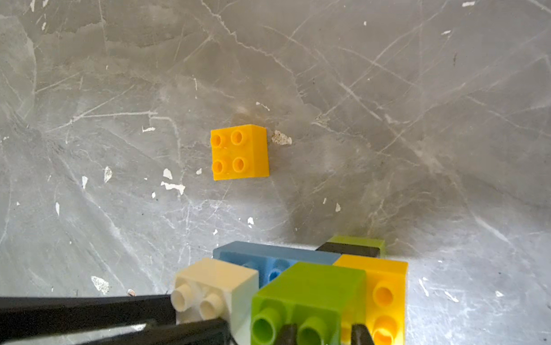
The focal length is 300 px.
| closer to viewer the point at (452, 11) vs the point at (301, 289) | The point at (301, 289) |
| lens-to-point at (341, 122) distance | 17.3 cm |
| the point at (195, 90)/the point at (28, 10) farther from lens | The point at (28, 10) |
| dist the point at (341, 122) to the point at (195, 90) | 10.7 cm |
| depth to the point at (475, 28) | 14.0 cm |
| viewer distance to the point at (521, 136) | 13.2 cm |
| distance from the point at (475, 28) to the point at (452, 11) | 1.5 cm |
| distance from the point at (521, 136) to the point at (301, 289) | 12.9 cm |
